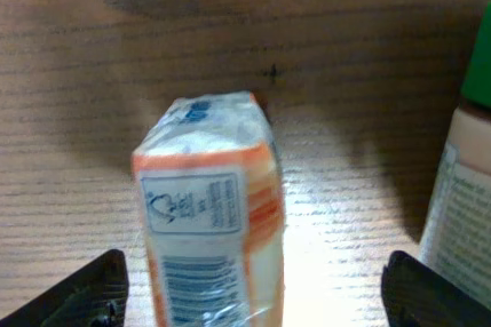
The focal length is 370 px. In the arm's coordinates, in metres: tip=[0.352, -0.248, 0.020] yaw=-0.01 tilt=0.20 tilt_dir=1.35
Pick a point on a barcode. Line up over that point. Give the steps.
Barcode: at (207, 304)
Where the gripper would land: (248, 271)
Gap right in the image ≈ -0.009 m
Gap up in the image ≈ 0.005 m, after correcting for the viewing angle (in raw pixels, the point is below the landing spot)
Image right, in the arm's axes = (cos(yaw), sin(yaw)) = (cos(-0.01), sin(-0.01)) = (1.000, -0.010)
Image up, in the arm's axes = (-sin(yaw), cos(yaw)) = (0.010, 1.000)
Move = gap right · image right + gap up · image up = -0.009 · (1.000, -0.010) + 0.005 · (0.010, 1.000) = (-0.009, 0.005) m
New position = tip + move = (0.352, -0.248) + (-0.009, 0.005) = (0.343, -0.243) m
Distance to move = √((-0.009)² + 0.005²) = 0.010 m
Lined up to begin with (within 0.02 m)? 0.010 < 0.02, so yes
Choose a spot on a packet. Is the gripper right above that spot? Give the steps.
Packet: at (205, 160)
Where the gripper would land: (248, 271)
Gap right in the image ≈ -0.008 m
Gap up in the image ≈ 0.036 m
Image right, in the arm's axes = (cos(yaw), sin(yaw)) = (cos(-0.01), sin(-0.01)) = (1.000, -0.010)
Image up, in the arm's axes = (-sin(yaw), cos(yaw)) = (0.010, 1.000)
Move = gap right · image right + gap up · image up = -0.008 · (1.000, -0.010) + 0.036 · (0.010, 1.000) = (-0.008, 0.036) m
New position = tip + move = (0.352, -0.248) + (-0.008, 0.036) = (0.344, -0.212) m
Distance to move = √((-0.008)² + 0.036²) = 0.037 m
Lined up (within 0.02 m)? 0.037 ≥ 0.02, so no
